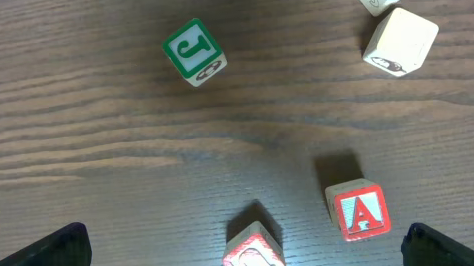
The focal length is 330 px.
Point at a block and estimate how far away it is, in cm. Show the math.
Location: (191, 47)
Edge pixels: (176, 66), (213, 39)
Size in pixels = sqrt((213 - 176)^2 + (66 - 39)^2) = 46 px
Actual size ≈ 2.9 cm
Depth = focal length * actual size / size in pixels = 330 * 2.9 / 46 = 20.8 cm
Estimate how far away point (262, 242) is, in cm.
20.0
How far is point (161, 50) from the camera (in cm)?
23.8
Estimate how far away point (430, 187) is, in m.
0.226
